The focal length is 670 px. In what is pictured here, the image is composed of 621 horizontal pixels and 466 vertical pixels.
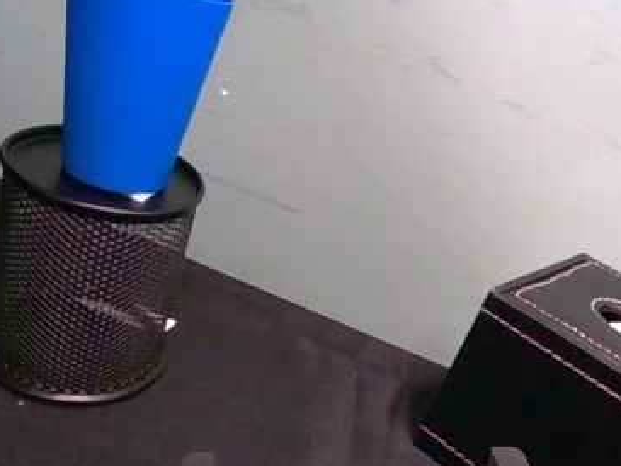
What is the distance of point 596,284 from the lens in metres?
0.36

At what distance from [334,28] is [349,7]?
0.02 meters

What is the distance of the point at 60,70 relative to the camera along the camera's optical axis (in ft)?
2.33

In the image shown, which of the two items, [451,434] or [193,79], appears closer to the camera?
[193,79]

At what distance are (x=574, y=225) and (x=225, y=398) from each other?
417 mm

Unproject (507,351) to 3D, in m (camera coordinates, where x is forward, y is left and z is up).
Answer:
(0.299, -0.088, -0.053)

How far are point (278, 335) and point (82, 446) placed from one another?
14.2 cm

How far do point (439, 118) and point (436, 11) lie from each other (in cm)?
9.3

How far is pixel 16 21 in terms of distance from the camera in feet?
2.31

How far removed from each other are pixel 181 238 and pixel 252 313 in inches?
5.01

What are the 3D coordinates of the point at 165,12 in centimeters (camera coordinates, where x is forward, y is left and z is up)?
(23.3, 5.0, 7.6)

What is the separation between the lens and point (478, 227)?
642 mm

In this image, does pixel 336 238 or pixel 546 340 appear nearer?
pixel 546 340

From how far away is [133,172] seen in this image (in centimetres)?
26.4

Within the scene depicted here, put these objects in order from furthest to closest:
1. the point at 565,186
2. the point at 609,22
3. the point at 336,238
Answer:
the point at 336,238
the point at 565,186
the point at 609,22

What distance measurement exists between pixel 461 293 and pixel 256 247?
21.9 cm

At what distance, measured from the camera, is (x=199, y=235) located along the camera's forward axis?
729mm

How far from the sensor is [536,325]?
0.946 feet

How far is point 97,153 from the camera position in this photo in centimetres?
25.7

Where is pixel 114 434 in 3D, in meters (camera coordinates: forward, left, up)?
(0.281, 0.083, -0.086)

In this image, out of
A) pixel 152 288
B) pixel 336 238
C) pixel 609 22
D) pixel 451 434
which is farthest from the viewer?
pixel 336 238

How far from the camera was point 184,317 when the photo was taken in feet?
1.23

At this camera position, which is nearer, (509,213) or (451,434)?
(451,434)
